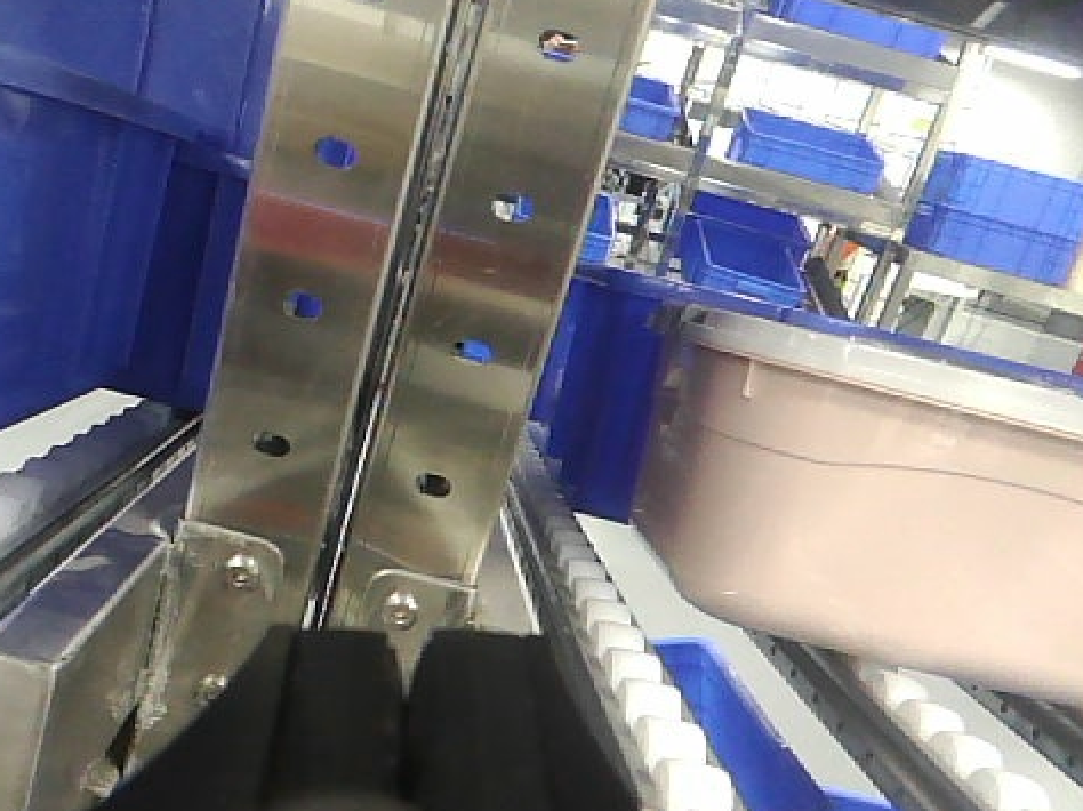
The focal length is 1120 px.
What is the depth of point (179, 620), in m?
0.391
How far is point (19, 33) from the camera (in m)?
0.744
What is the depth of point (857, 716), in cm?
52.6
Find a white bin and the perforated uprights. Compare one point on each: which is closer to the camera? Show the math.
White bin: at (910, 496), depth ≈ 53.2 cm
Perforated uprights: at (364, 314), depth ≈ 36.9 cm
Comparison: 36.9 < 53.2
Answer: perforated uprights
